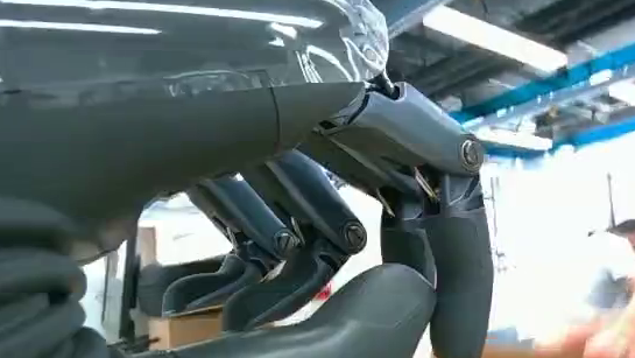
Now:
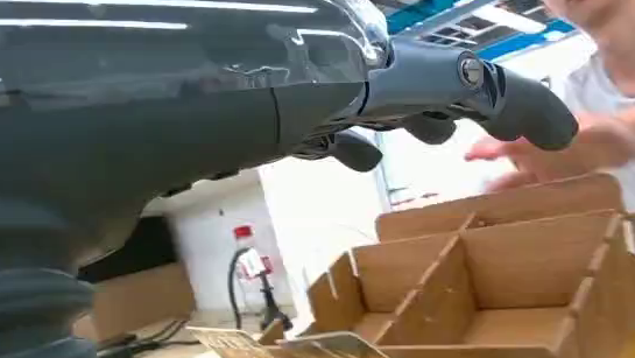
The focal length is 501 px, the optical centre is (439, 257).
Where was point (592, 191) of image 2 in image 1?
out of view
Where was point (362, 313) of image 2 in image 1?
out of view
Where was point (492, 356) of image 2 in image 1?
out of view
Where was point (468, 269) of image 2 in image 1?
out of view
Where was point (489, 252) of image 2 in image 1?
out of view
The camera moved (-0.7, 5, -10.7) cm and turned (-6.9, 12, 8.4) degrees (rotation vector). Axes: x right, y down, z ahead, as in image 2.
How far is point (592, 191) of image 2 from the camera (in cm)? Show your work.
In image 1: out of view, so can't triangulate
Depth by eye ≈ 28.2 cm
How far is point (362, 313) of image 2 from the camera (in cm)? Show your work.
In image 1: out of view, so can't triangulate
Depth by eye ≈ 37.2 cm
